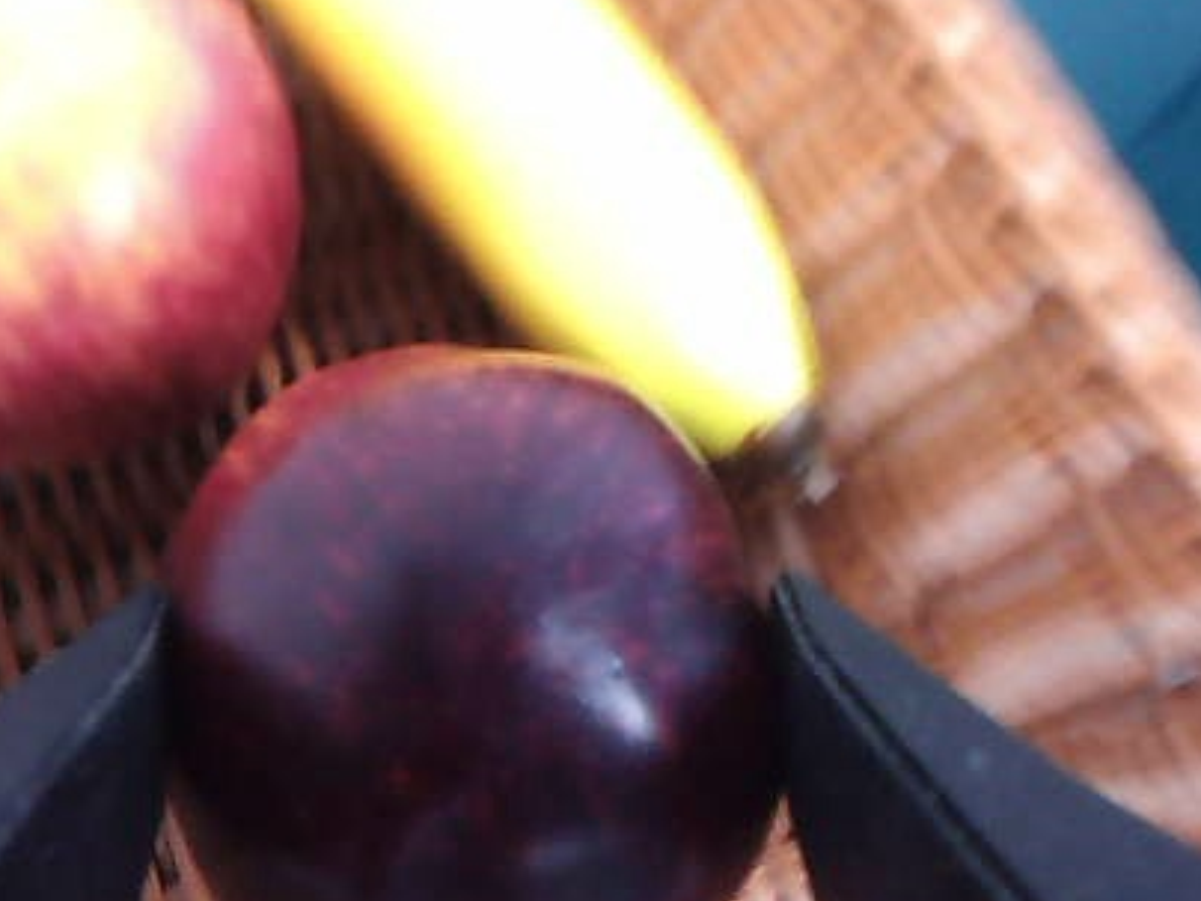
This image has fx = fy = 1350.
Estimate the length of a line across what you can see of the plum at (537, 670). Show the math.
Actual size ≈ 4.8 cm
Edge pixels: (172, 696), (765, 655)
Size in the image = √((765 − 172)² + (696 − 655)²) = 594 px
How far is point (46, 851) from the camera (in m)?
0.090
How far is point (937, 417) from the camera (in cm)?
17.0
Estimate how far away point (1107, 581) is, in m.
0.154
